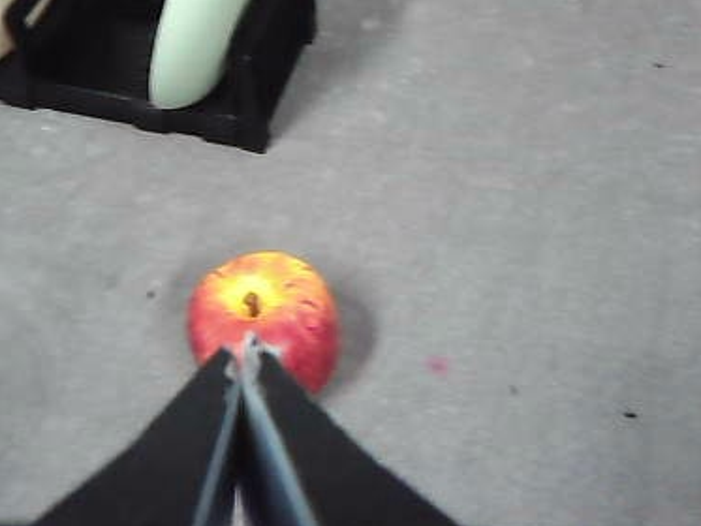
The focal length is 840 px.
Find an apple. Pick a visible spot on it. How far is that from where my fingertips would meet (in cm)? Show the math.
Where the fingertips would meet: at (251, 365), depth ≈ 13.4 cm
Apple: at (267, 312), depth ≈ 38.2 cm
Ahead = object depth - fingertip depth = 38.2 - 13.4 = 24.8 cm
Right of the fingertips ≈ 0.7 cm
Down from the fingertips ≈ 2.4 cm
Distance = √(ahead² + right² + down²) = √(24.8² + 0.7² + 2.4²) = 24.9 cm
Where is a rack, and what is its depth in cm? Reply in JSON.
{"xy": [40, 55], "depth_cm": 57.1}
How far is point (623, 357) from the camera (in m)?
0.41
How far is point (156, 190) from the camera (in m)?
0.52
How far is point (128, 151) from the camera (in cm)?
54.0
